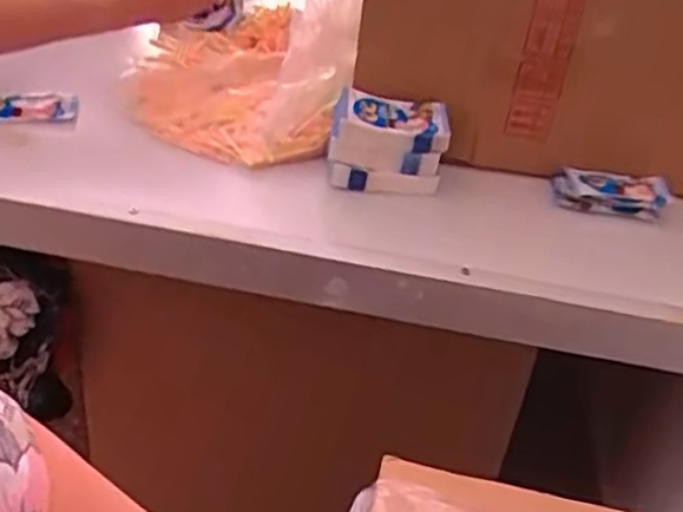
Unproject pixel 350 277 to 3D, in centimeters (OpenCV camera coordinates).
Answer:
(0.8, 1.8, 64.6)

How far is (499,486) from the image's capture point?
1.553 feet

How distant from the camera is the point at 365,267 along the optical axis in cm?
63.8

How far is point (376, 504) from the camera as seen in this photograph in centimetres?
43.8

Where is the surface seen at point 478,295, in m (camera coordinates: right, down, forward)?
(0.113, 0.033, 0.641)

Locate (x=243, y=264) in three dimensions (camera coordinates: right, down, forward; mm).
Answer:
(-82, 7, 660)

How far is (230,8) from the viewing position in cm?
98.2

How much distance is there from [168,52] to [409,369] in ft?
1.66

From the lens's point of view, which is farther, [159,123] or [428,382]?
[159,123]

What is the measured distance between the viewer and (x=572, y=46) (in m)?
0.78

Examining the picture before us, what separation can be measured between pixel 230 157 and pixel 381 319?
0.22m

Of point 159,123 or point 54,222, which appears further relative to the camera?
point 159,123

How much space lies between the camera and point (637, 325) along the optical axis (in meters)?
0.63

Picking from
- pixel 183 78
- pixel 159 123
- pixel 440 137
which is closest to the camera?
pixel 440 137

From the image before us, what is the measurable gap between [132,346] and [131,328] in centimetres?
2.0

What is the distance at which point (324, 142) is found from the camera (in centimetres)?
75.8

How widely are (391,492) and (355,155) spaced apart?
349 mm

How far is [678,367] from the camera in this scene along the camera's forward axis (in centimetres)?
63.2

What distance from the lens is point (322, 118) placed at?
0.74 metres

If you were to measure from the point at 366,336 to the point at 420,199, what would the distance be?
14.4cm

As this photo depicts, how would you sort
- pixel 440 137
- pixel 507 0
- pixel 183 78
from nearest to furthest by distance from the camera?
pixel 507 0
pixel 440 137
pixel 183 78

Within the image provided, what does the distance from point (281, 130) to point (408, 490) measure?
41.4 cm

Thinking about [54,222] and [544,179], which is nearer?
[54,222]
